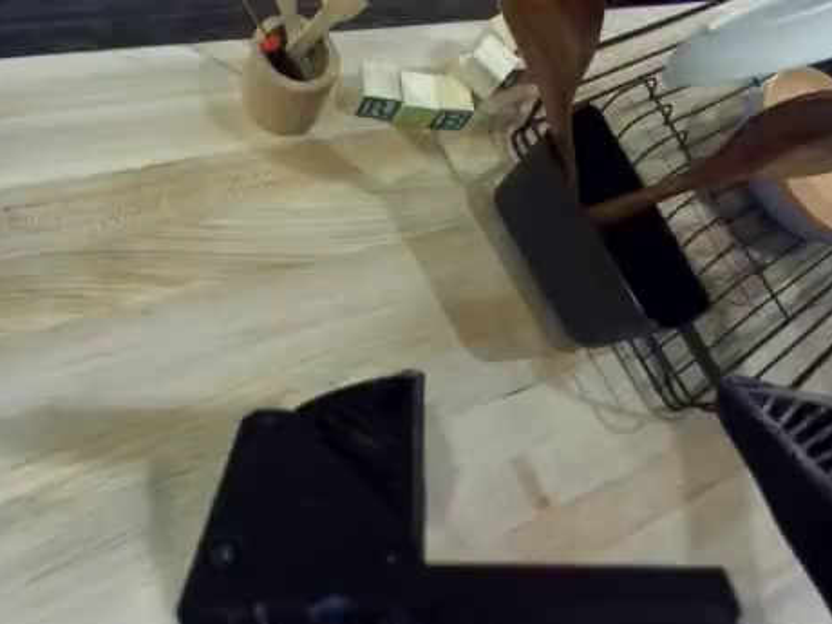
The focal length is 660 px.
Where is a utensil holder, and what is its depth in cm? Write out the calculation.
Position in the image: (283, 100)
Edge pixels: (245, 81), (333, 88)
Apparent size = √((333 - 245)² + (88 - 81)²) = 88 px
Real size ≈ 6.0 cm
Depth = focal length × real size / apparent size = 660 × 6.0 / 88 = 45.0 cm
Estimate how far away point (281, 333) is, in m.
0.45
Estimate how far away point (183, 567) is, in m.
0.39
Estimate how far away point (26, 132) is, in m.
0.42
